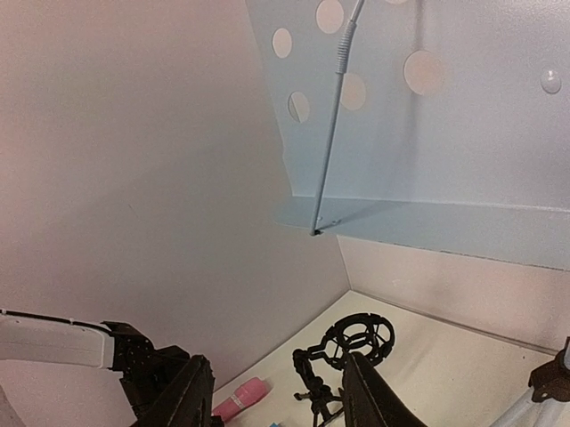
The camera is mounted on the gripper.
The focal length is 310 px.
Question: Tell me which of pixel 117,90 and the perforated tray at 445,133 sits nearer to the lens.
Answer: perforated tray at 445,133

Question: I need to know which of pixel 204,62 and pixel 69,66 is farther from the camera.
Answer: pixel 204,62

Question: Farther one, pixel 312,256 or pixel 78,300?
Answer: pixel 312,256

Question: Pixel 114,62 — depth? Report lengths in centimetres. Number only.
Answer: 44.1

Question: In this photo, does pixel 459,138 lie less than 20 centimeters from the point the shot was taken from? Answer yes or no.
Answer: Yes.

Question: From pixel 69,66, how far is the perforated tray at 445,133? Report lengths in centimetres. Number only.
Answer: 55.8

